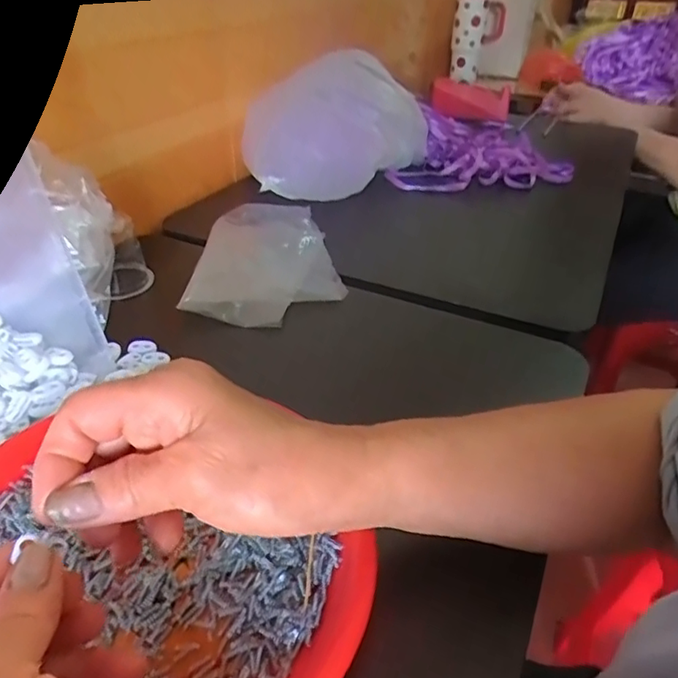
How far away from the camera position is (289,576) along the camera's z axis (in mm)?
294

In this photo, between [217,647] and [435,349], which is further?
[435,349]

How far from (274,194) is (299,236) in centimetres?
9.1

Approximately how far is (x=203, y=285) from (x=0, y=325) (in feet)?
0.566

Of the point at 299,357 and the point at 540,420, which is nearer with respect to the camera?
the point at 540,420

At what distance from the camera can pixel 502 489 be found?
0.882ft

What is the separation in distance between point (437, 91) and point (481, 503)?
3.191 feet

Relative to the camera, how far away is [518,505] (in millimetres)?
269

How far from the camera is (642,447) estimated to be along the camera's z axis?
307 millimetres

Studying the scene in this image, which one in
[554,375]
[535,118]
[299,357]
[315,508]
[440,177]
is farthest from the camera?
[535,118]

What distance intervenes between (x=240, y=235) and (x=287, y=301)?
0.426ft

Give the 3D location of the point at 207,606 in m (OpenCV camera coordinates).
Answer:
(-0.066, 0.133, 0.282)

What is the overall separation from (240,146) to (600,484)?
2.104ft

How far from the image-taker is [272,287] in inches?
21.22

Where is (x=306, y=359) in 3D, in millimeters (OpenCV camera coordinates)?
(-34, 22, 593)

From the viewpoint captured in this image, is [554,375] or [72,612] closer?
[72,612]

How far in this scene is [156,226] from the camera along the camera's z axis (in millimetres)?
666

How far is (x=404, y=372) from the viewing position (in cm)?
58.9

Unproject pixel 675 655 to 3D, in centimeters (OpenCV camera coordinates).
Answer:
(13.7, 12.9, 22.9)

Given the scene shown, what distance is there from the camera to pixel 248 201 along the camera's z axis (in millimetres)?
680

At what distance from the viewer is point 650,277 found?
3.594 feet

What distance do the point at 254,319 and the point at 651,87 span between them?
1448 millimetres

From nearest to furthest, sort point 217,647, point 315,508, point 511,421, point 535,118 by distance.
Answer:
1. point 315,508
2. point 217,647
3. point 511,421
4. point 535,118
